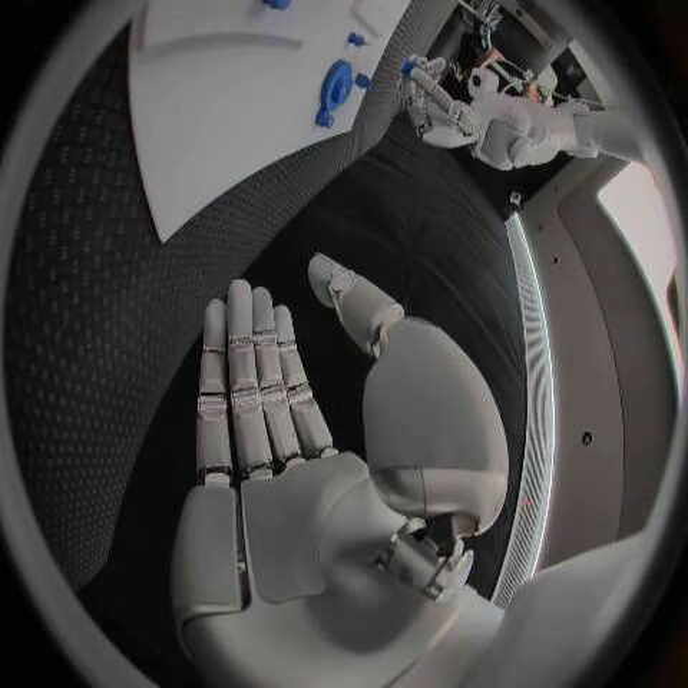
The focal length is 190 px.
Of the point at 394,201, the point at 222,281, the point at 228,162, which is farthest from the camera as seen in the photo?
the point at 394,201

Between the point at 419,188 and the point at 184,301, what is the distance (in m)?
1.73

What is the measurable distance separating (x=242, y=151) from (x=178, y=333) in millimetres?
173

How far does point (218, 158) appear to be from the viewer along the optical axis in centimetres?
11.3

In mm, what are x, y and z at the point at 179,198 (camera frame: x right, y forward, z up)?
(-118, 100, 87)

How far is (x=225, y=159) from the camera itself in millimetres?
121

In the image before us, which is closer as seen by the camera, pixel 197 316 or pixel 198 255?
pixel 198 255

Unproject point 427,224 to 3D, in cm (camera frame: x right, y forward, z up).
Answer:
(63.8, 119.2, 68.0)

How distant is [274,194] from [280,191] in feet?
0.05

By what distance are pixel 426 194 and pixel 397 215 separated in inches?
18.77

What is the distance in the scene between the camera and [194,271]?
164mm

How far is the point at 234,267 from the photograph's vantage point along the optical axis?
0.24m

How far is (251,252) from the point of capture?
0.27 m

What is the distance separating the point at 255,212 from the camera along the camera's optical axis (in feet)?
0.72

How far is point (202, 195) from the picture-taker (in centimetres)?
12.1

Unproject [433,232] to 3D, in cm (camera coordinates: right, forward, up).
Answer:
(66.9, 117.8, 62.3)

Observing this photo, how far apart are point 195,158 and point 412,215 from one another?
139.0 centimetres

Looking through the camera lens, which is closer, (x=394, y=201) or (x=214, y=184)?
(x=214, y=184)

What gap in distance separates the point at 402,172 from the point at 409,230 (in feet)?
1.98

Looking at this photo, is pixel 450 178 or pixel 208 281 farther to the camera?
pixel 450 178

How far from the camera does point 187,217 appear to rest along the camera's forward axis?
0.386ft

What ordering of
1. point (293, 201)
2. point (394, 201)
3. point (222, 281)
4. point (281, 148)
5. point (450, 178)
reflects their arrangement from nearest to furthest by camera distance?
point (281, 148)
point (222, 281)
point (293, 201)
point (394, 201)
point (450, 178)

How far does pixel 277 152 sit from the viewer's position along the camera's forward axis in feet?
0.59
